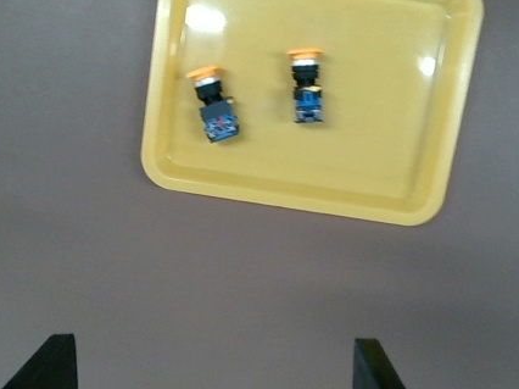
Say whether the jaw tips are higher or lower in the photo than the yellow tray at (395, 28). In the photo, the jaw tips appear lower than the yellow tray at (395, 28).
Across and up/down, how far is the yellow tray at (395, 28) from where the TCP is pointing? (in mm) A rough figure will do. Before approaching the yellow tray, the arm must first move 172 mm right and 178 mm up.
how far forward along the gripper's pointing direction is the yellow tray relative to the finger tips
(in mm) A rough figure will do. Along the gripper's pointing direction, the yellow tray lies ahead of the fingertips by 368 mm.
